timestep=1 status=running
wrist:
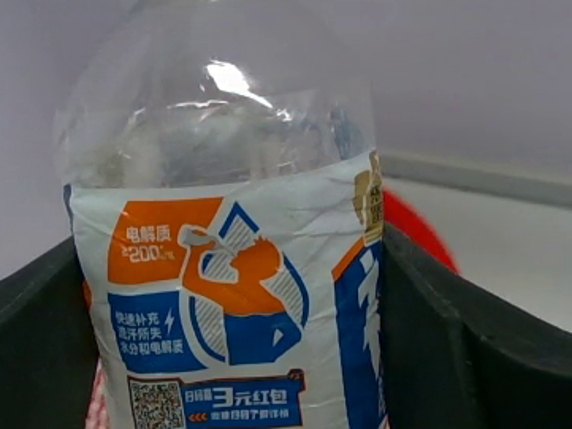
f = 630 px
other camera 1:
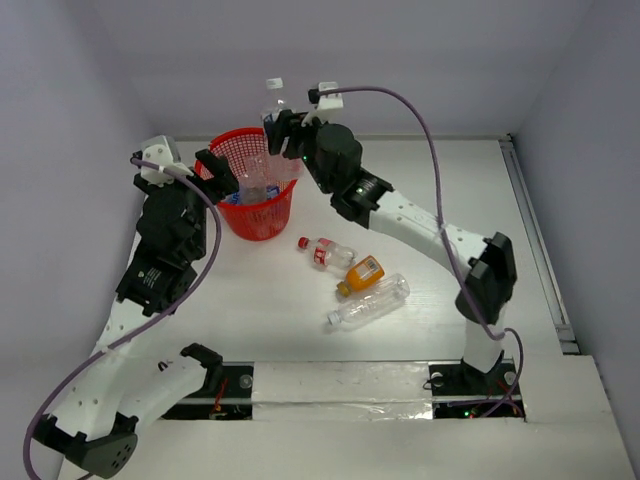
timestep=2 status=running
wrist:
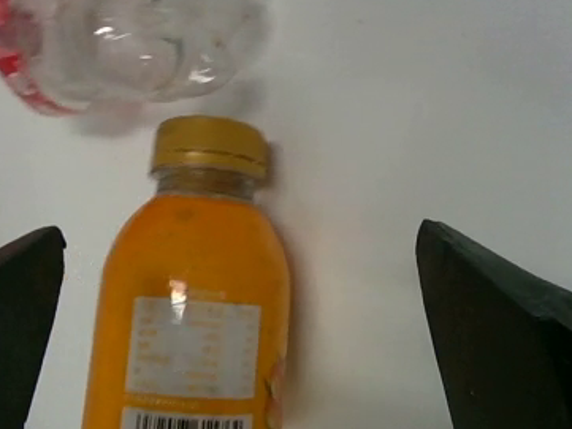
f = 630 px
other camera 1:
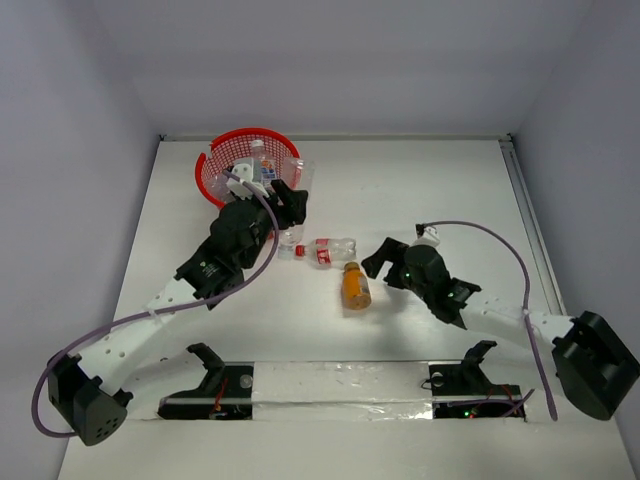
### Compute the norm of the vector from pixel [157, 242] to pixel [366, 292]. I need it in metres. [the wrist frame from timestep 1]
0.040 m.

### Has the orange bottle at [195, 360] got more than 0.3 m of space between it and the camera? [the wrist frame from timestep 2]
No.

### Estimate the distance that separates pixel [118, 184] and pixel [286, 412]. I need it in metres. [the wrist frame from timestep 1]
0.052 m.

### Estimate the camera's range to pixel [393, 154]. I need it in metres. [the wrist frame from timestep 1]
0.683 m.

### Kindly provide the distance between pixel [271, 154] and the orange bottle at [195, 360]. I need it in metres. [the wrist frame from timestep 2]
0.084 m.

